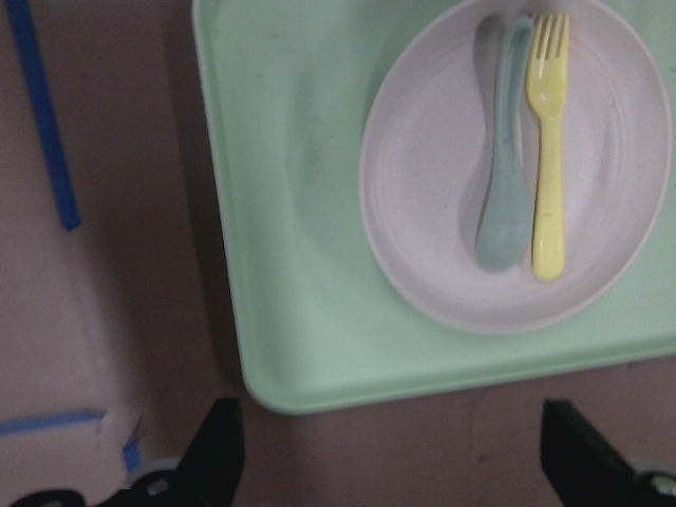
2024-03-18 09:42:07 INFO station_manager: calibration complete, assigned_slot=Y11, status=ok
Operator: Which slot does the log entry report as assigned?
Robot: Y11
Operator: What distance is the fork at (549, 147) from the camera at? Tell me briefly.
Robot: Maybe 11.7in.
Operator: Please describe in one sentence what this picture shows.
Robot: The picture shows a pale pink plate holding a yellow fork and a blue-green utensil, set on a light green tray, with dark gripper fingers visible at the lower edge.
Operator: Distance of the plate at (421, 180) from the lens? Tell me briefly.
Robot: About 11.4in from the camera.
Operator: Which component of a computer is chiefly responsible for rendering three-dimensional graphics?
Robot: The graphics processing unit (GPU)
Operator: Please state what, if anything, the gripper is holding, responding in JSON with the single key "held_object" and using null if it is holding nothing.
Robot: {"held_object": null}
